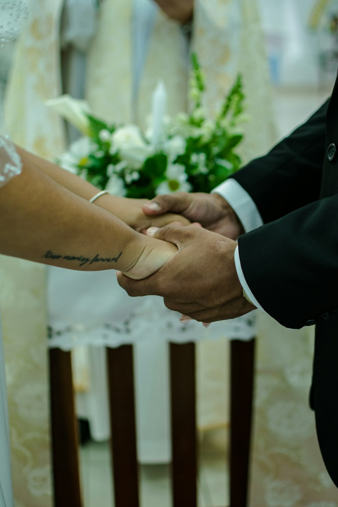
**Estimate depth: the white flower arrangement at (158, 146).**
149.0 cm

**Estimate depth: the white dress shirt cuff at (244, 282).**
115.1 cm

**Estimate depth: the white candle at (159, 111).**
147.1 cm

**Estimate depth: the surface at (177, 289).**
122.6 cm

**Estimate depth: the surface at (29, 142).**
174.9 cm

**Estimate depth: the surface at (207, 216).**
144.6 cm

